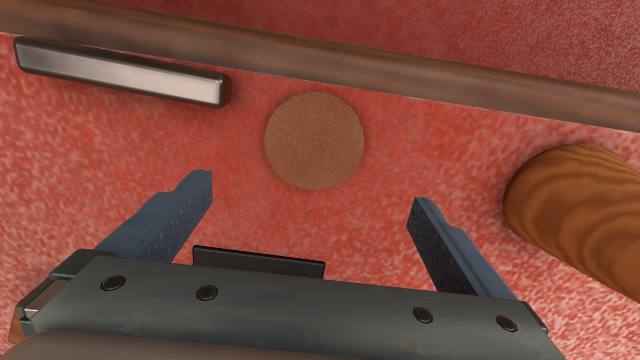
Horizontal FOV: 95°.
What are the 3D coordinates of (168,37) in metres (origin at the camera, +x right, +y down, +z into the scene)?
(-0.111, -0.104, 0.214)

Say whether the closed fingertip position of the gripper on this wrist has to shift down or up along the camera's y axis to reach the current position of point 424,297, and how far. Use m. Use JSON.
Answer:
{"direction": "down", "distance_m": 0.019}

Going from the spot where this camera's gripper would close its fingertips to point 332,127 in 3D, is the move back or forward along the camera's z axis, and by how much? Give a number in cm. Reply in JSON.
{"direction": "forward", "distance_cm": 6.4}

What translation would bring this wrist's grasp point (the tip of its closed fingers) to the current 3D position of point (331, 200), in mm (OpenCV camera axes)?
(14, 7, 97)

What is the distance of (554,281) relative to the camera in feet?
0.966

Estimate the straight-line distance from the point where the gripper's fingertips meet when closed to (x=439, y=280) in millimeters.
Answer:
74

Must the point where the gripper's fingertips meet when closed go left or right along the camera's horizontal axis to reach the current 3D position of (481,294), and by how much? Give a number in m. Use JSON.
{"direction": "right", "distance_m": 0.058}

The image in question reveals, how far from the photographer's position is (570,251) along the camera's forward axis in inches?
7.87

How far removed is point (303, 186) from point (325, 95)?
77 millimetres

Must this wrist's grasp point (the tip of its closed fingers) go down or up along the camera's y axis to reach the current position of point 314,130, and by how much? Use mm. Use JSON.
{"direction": "up", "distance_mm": 50}

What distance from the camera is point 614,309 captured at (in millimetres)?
309

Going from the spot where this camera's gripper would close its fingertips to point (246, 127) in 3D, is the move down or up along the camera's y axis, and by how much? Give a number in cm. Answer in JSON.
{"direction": "up", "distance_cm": 5.3}

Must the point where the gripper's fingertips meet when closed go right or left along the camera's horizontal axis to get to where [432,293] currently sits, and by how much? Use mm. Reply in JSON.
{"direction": "right", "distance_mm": 33}

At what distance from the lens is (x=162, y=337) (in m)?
0.057

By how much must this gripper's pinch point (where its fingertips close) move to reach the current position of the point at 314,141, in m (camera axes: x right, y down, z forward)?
(-0.001, -0.041, 0.068)

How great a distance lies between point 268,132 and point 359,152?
74mm

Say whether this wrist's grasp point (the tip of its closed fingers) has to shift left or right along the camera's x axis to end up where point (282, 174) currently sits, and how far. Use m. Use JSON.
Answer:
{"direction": "left", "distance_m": 0.027}

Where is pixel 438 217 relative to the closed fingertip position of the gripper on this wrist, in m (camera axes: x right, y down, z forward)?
(0.061, 0.007, -0.021)

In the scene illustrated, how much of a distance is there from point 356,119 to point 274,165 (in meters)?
0.076

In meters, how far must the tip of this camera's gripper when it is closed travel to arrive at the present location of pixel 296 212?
0.105
